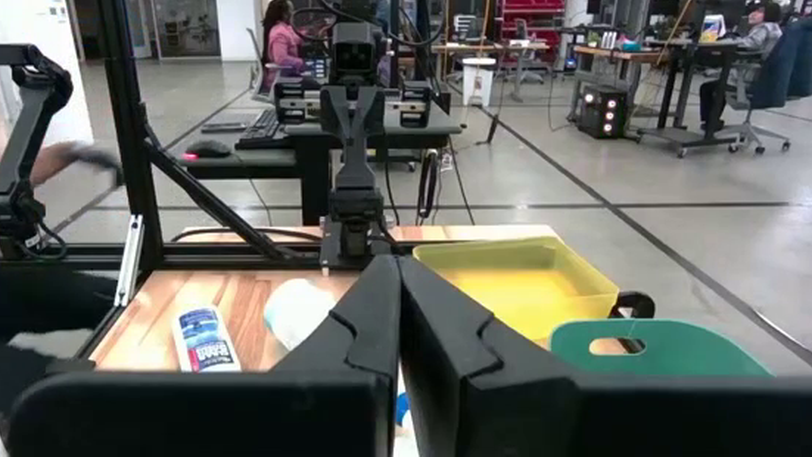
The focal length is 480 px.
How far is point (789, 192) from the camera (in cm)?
370.1
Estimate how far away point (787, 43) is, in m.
3.90
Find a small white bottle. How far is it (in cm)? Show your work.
Location: (207, 353)
Opposite edges: (176, 348), (229, 336)
Apparent size = √((229 - 176)² + (348 - 336)²) = 54 px
Physical size ≈ 6.8 cm
Depth = focal length × physical size / apparent size = 480 × 6.8 / 54 = 60.4 cm
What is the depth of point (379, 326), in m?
0.07
